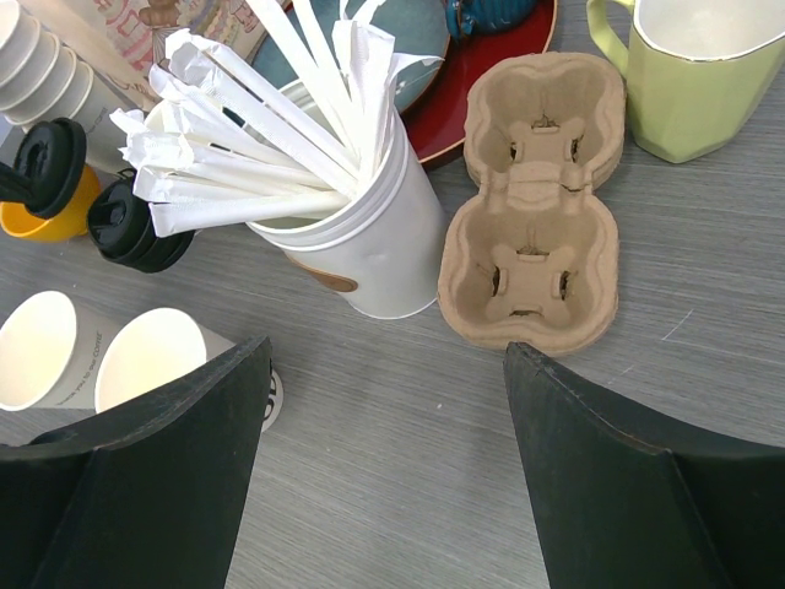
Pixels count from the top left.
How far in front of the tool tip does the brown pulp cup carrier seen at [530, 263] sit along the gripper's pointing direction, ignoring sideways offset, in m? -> Ignoring sideways offset, the brown pulp cup carrier seen at [530, 263] is ahead of the fingertips along the gripper's pointing direction by 0.150 m.
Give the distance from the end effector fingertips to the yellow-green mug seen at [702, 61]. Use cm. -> The gap from the gripper tips to the yellow-green mug seen at [702, 61] is around 23.7 cm.
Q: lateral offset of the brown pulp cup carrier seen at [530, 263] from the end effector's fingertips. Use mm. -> The lateral shift required before the jaws line up with the brown pulp cup carrier seen at [530, 263] is 97 mm right.
